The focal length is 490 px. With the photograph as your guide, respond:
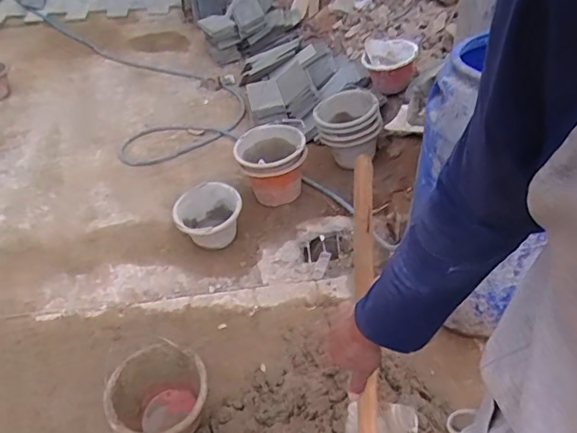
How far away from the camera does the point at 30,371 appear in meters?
1.479

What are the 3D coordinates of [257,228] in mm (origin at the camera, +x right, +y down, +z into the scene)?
(-123, 46, 1917)

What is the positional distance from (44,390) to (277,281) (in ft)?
2.543

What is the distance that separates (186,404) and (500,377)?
1181 mm

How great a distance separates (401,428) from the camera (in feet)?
3.643

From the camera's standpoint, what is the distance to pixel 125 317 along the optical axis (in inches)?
61.80

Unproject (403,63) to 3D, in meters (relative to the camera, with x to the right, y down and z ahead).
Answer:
(0.481, -0.635, 2.054)

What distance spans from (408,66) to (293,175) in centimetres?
68.8

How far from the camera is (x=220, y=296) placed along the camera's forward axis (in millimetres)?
1625

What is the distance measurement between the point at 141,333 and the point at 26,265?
2.002ft

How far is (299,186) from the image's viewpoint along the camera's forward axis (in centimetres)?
202.3

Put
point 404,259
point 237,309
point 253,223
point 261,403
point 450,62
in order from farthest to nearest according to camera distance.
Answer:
1. point 253,223
2. point 237,309
3. point 261,403
4. point 450,62
5. point 404,259

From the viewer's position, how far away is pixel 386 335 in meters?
0.549

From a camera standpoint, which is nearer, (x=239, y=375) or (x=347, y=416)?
(x=347, y=416)

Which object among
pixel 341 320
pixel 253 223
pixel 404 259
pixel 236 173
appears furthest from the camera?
pixel 236 173

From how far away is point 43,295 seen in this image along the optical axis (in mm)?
1708

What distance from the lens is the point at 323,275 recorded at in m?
1.660

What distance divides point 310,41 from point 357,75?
1.744 feet

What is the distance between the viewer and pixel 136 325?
1.543 metres

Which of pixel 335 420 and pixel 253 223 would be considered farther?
pixel 253 223

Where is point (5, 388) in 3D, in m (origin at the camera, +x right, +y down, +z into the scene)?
(-0.830, 0.506, 1.430)

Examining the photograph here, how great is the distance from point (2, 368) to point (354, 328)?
134.7 centimetres

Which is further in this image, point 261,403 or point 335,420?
point 261,403
